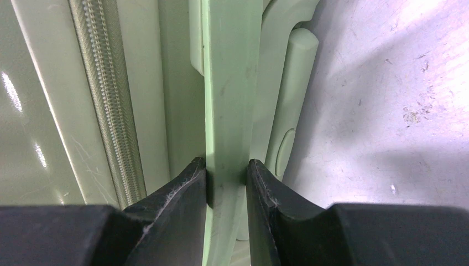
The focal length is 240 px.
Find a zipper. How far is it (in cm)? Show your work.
Location: (119, 117)
Edges: (94, 104), (130, 96)
Size in pixels = sqrt((130 - 94)**2 + (104 - 96)**2) = 37 px
Physical size ~ 1.9 cm
Depth = focal length * physical size / size in pixels = 240 * 1.9 / 37 = 12.3 cm
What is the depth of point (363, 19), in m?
0.13
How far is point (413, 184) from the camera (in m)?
0.12
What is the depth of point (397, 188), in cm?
12.9
